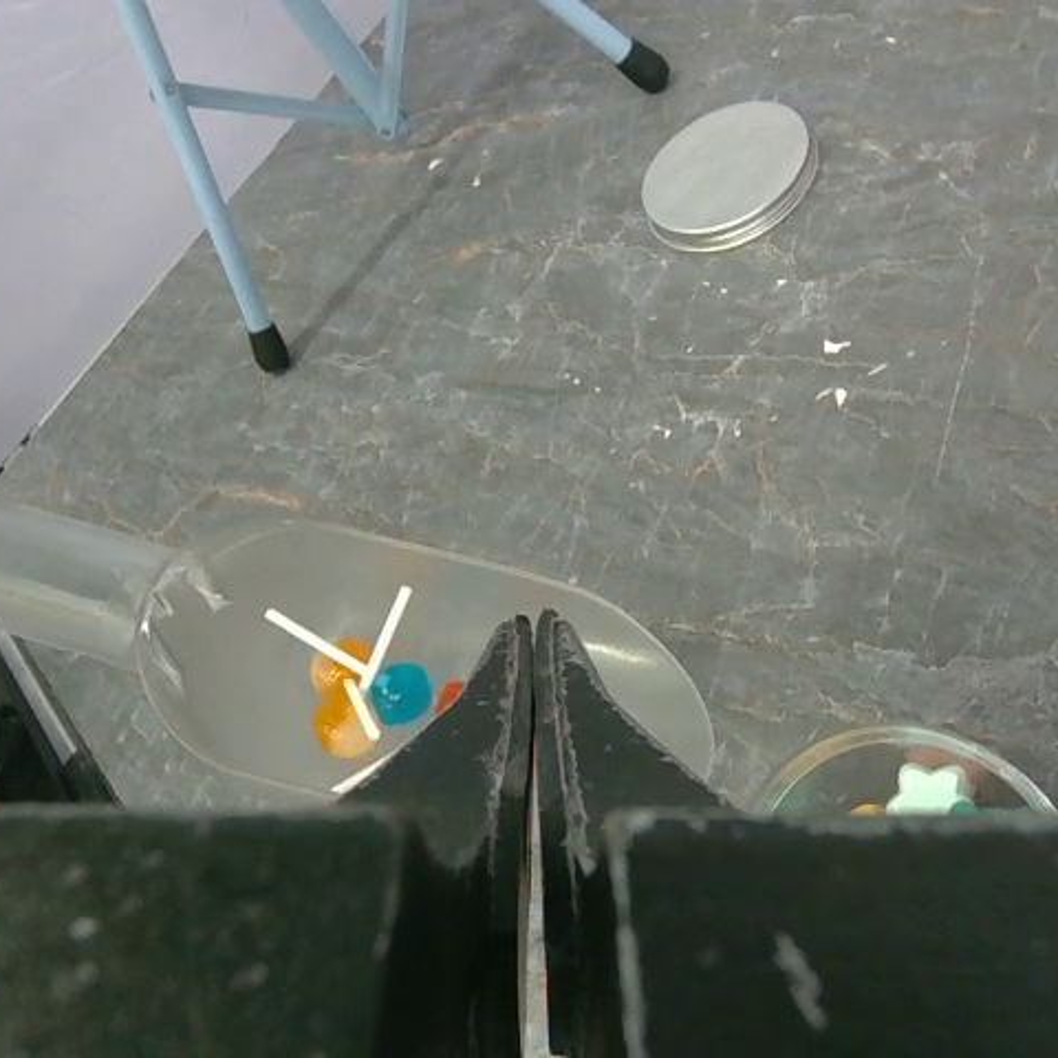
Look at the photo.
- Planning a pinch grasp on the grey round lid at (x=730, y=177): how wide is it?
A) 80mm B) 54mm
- A) 80mm
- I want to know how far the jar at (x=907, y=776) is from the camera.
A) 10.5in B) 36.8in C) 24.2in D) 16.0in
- A) 10.5in
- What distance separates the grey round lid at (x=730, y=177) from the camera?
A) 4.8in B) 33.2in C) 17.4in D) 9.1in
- C) 17.4in
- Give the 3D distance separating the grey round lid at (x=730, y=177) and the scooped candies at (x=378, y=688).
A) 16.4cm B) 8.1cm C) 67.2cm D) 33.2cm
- D) 33.2cm
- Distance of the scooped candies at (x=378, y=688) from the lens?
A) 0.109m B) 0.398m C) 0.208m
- C) 0.208m
